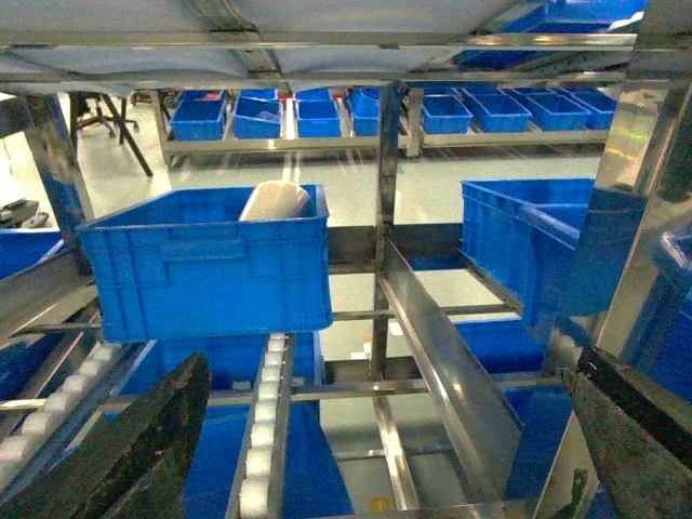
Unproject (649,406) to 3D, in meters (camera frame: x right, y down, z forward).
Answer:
(0.052, 0.024, 0.077)

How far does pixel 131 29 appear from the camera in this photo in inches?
13.26

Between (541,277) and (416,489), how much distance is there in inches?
25.18

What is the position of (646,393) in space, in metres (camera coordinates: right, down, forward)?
(0.052, 0.022, 0.079)

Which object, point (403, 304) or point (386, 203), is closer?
point (403, 304)

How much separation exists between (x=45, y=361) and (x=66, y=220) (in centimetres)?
29.0

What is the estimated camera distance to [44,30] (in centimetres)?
33.6

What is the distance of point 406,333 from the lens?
0.706m

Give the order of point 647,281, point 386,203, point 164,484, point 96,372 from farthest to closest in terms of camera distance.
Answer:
point 386,203
point 96,372
point 647,281
point 164,484

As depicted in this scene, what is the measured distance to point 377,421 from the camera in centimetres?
113.6

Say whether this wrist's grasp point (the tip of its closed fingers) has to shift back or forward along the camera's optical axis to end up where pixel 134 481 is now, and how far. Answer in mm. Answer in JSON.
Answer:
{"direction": "back", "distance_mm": 29}

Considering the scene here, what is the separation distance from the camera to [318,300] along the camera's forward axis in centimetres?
58.4

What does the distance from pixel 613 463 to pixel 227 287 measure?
0.533 meters

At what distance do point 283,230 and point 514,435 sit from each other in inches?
13.48

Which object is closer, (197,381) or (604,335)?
(197,381)

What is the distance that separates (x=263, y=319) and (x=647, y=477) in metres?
0.542

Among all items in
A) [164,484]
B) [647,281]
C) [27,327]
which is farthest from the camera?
[27,327]

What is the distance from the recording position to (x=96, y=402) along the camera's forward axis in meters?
0.504

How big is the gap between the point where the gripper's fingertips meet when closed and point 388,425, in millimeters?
1044

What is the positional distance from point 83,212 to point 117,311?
47.1 centimetres

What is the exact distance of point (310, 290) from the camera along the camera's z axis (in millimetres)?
578

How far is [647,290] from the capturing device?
0.676 ft

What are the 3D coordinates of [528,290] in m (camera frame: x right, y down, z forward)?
(0.242, 0.026, 0.615)

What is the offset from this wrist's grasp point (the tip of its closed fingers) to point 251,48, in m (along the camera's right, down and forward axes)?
(-0.100, -0.218, 0.279)

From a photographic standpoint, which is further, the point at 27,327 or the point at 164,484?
the point at 27,327

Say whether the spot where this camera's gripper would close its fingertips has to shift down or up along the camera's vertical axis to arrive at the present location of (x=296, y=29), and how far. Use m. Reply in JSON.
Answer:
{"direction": "up", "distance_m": 0.218}

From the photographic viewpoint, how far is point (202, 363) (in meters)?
0.097
